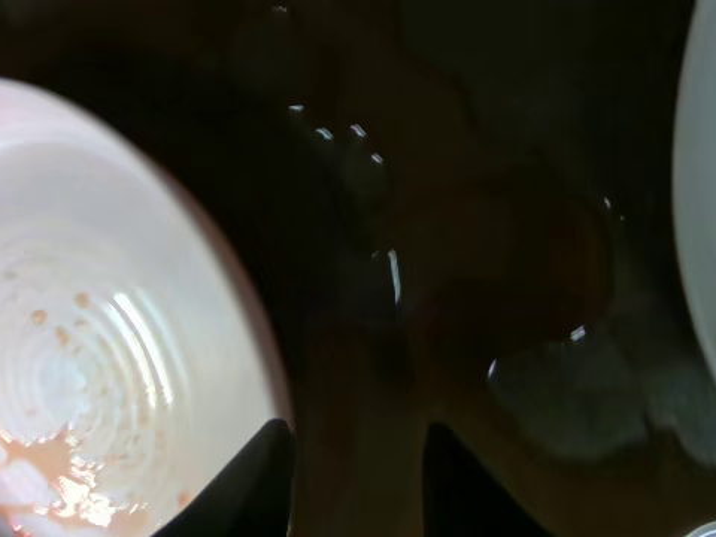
* **the plate at (84, 385) along-axis offset from fingertips (mm):** 47
* **TCP lateral offset to the plate at (84, 385) (mm):** left: 83
